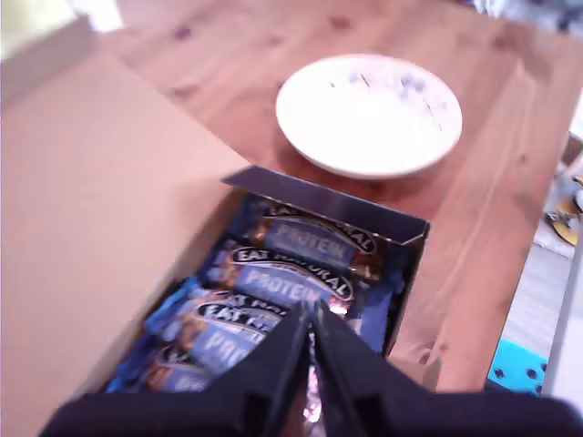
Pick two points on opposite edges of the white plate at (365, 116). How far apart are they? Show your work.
Actual span ≈ 19.2 cm
Edges: (277, 116), (461, 116)
Apparent span = 461 - 277 = 184 px
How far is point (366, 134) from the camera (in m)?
0.463
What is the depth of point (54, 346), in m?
0.221
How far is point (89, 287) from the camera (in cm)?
23.8
